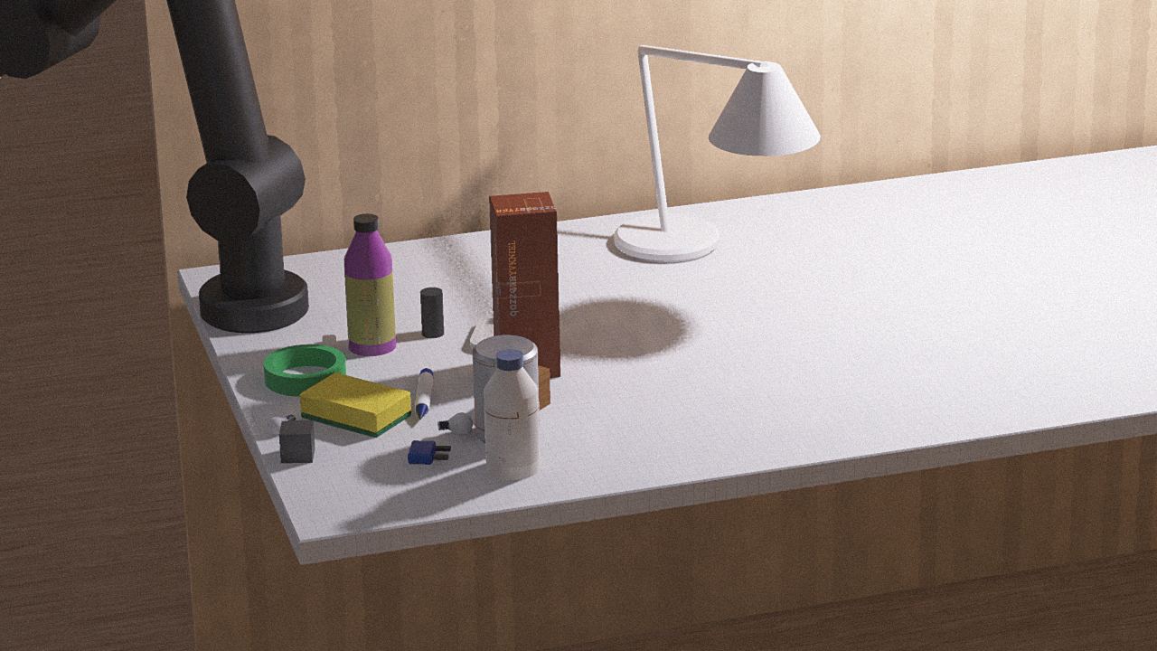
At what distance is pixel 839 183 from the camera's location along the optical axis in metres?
4.178

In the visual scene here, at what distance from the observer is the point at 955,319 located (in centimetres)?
372.4

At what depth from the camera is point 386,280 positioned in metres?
3.628

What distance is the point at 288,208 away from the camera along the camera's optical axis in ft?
12.301

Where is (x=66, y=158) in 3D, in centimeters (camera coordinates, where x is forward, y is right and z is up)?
(621.2, -105.6, 34.4)

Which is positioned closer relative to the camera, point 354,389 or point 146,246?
point 354,389

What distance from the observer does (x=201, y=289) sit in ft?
12.364

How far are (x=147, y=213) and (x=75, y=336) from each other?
0.592 metres

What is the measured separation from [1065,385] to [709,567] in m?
0.946

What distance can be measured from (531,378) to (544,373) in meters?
0.166

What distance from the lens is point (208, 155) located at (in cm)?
368.0

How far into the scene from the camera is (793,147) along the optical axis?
3631 millimetres

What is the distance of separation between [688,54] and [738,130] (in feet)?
0.663

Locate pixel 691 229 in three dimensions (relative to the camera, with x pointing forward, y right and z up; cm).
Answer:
(396.5, 14.8, 12.7)

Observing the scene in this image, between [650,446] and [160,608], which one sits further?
[160,608]

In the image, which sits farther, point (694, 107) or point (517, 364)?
point (694, 107)

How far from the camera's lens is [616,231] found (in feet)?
13.032
